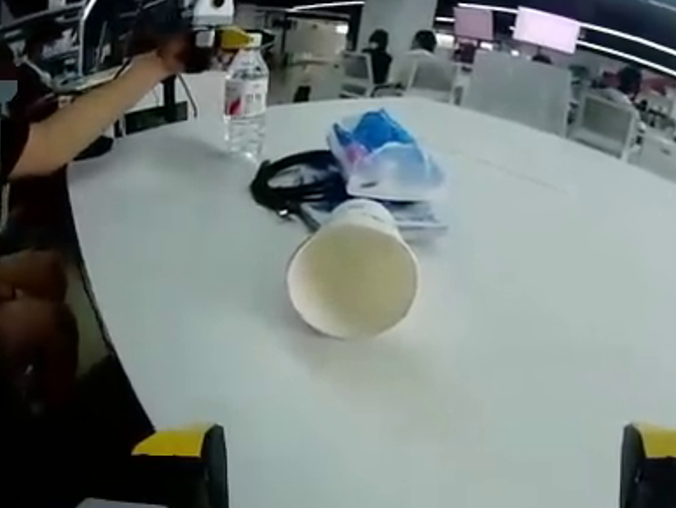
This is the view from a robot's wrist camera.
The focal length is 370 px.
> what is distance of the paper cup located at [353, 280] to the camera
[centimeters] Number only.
20.6
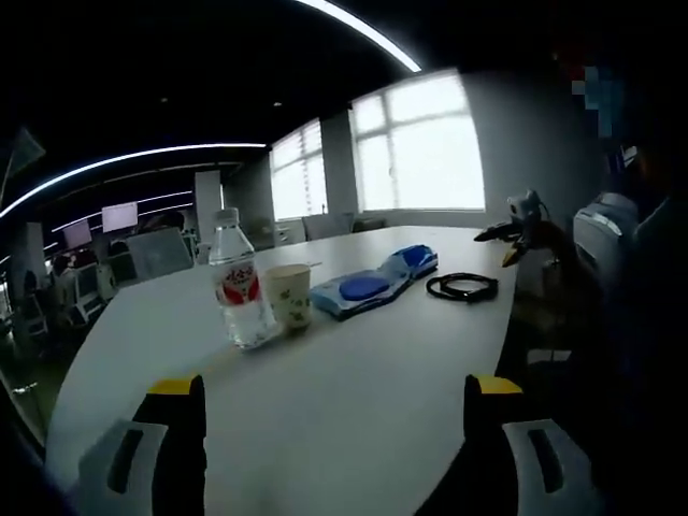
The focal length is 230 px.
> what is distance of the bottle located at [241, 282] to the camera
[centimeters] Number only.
24.6
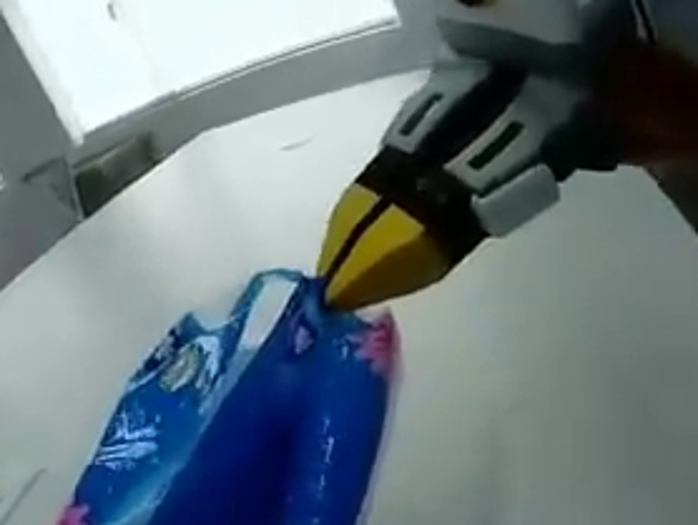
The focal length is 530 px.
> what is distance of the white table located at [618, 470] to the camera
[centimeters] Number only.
24.4
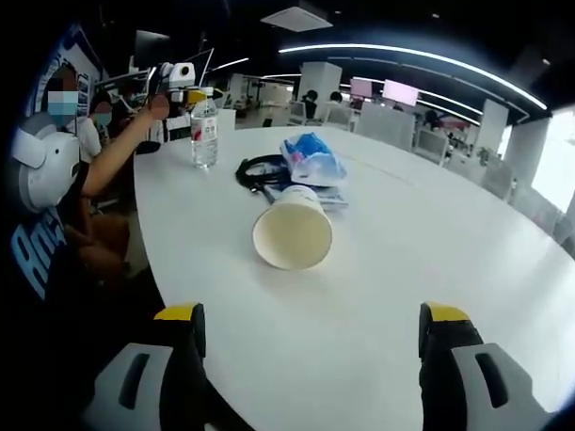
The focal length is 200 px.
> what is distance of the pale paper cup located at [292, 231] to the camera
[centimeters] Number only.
18.0
